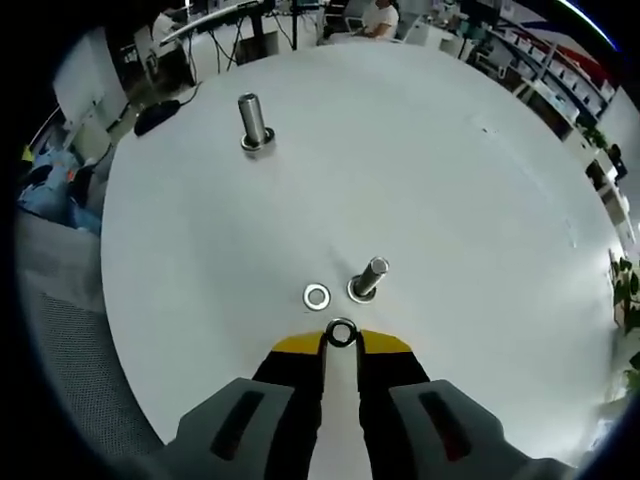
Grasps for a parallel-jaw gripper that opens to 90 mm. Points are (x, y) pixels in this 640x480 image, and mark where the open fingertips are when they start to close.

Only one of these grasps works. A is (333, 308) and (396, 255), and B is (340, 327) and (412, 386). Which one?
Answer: A

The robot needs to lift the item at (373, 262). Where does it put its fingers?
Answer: [[340, 317], [391, 248]]

